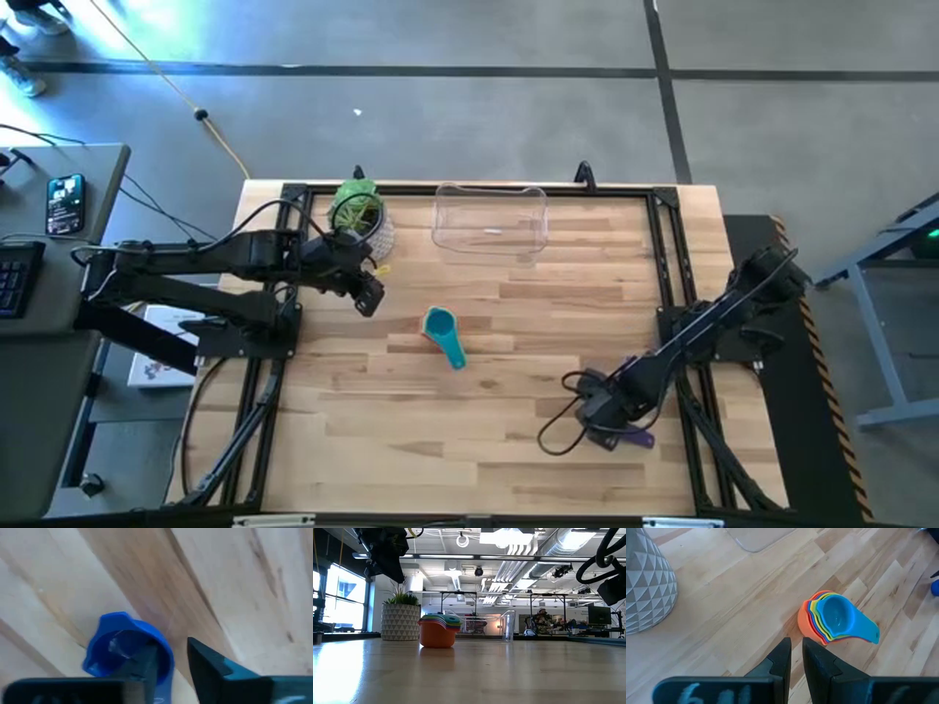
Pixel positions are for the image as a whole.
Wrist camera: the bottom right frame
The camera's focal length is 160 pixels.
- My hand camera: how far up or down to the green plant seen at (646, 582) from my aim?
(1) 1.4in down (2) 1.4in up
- 2
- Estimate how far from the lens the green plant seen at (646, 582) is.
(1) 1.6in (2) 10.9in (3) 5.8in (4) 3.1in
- 3
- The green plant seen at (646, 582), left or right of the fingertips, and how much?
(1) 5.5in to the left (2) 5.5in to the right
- 1
